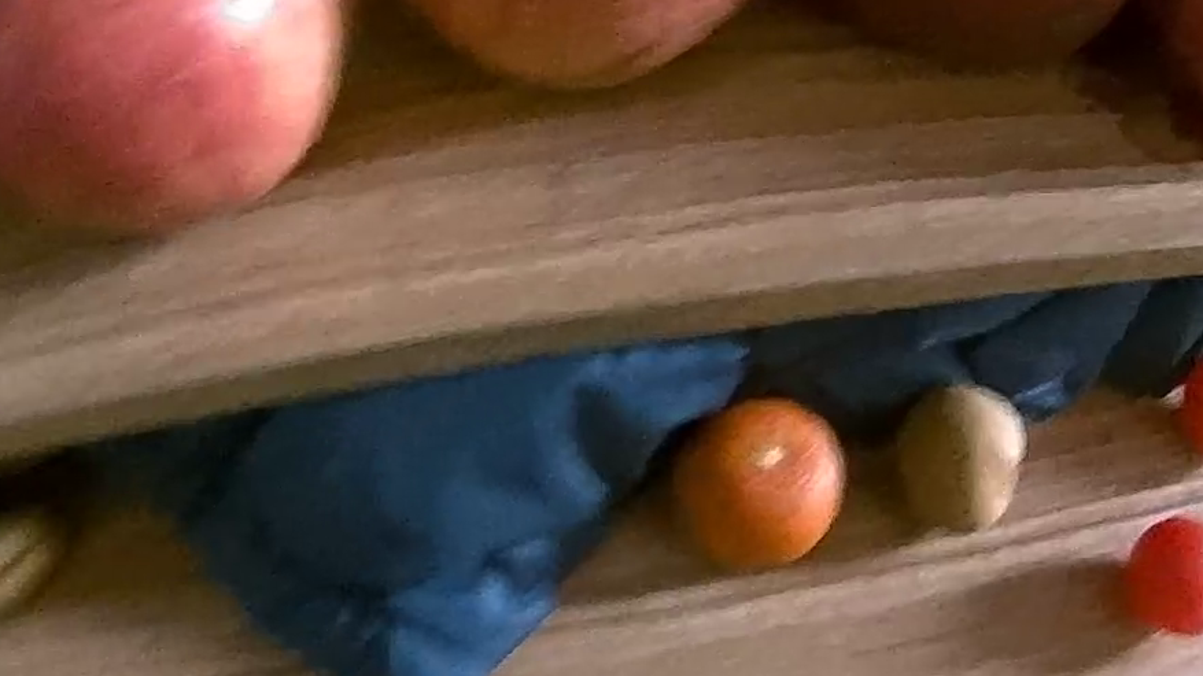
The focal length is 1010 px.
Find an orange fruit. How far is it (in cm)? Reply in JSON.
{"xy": [760, 477], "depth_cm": 18.9}
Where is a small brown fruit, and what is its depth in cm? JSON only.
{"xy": [958, 435], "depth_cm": 19.6}
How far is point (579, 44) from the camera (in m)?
0.14
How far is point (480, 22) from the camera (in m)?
0.14
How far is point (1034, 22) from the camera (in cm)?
15.6
